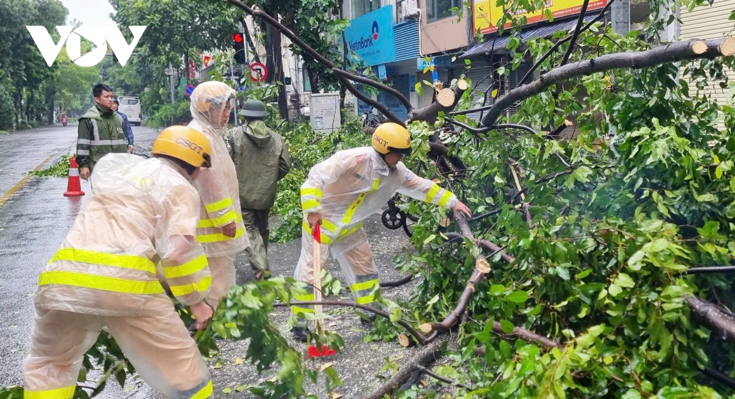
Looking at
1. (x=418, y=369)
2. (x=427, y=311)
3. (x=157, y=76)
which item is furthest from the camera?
(x=157, y=76)

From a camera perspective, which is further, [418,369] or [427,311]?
[427,311]

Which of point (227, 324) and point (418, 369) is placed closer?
point (227, 324)

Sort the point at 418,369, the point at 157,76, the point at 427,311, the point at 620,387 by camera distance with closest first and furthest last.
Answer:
1. the point at 620,387
2. the point at 418,369
3. the point at 427,311
4. the point at 157,76

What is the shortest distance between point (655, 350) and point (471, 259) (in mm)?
1155

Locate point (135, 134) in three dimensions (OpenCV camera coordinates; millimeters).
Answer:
(-13274, -3735, 35406)

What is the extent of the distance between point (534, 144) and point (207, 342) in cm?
260

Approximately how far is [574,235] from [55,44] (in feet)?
166

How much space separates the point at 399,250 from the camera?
6.52 metres

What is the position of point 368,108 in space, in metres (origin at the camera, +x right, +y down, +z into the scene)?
(0.03, -3.21, 21.84)

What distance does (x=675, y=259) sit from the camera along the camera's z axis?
2646 mm

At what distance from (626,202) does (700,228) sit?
0.50 meters

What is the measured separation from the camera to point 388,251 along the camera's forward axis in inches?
259

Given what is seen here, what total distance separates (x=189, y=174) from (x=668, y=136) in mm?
2450

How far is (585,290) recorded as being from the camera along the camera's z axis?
2.68 meters

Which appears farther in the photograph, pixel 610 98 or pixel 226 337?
pixel 610 98

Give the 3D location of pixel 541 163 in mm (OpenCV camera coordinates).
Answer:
(1154, -242, 4109)

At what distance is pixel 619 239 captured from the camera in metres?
2.78

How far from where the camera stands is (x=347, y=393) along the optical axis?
348 centimetres

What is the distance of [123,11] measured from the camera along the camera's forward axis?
29.0 meters

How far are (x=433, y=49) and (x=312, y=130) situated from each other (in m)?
7.00

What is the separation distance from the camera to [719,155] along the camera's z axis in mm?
3262

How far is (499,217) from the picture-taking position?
136 inches
